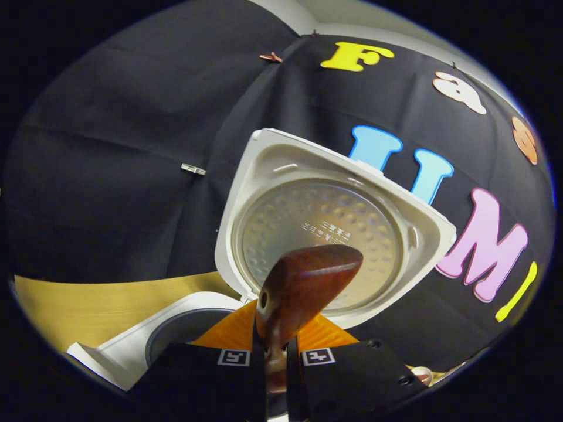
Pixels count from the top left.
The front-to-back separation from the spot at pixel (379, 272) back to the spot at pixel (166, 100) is 45 centimeters.
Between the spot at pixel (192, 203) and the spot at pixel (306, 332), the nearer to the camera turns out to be the spot at pixel (306, 332).
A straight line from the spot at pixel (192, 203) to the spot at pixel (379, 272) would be 78 centimeters long.
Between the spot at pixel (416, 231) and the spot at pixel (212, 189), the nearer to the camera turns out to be the spot at pixel (416, 231).
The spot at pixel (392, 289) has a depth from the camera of 17 centimeters.
